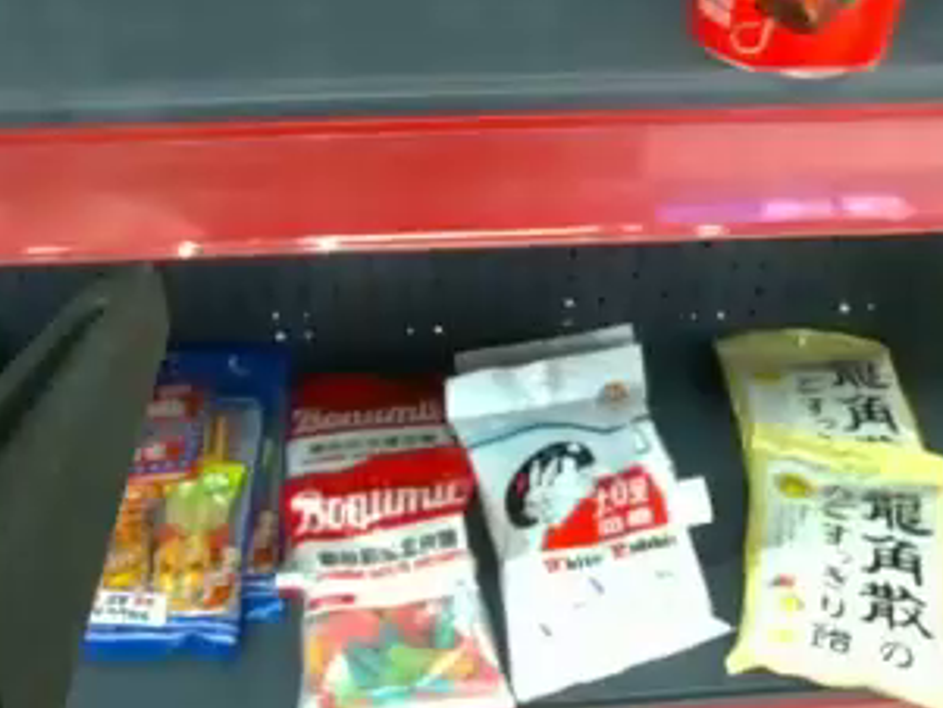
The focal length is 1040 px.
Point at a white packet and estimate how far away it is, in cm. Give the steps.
Position in the image: (599, 574)
Edges: (530, 364), (624, 669)
Size in the image = √((624 − 530)² + (669 − 364)²) = 319 px
Physical size ≈ 20.6 cm
Depth = focal length × physical size / size in the image = 1040 × 20.6 / 319 = 67.2 cm
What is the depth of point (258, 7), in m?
0.352
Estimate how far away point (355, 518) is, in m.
0.648
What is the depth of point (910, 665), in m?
0.606
